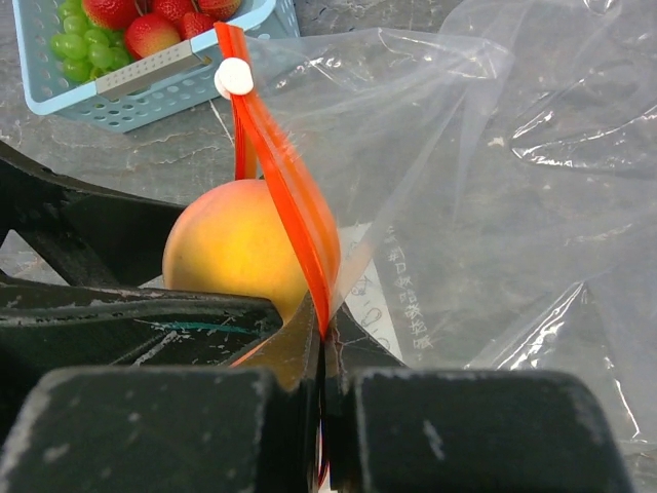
From this vantage point, how far off is pixel (285, 409)?
About 4.4 cm from the camera.
From this vantage point, how far off is pixel (217, 471)?
About 2.9 cm from the camera.
From this vantage point, how far off is pixel (588, 294)?
About 26.2 cm from the camera.
From this vantage point, how far off is pixel (411, 81)?
About 30.3 cm from the camera.
From this vantage point, how far off is pixel (531, 361)?
About 26.8 cm from the camera.
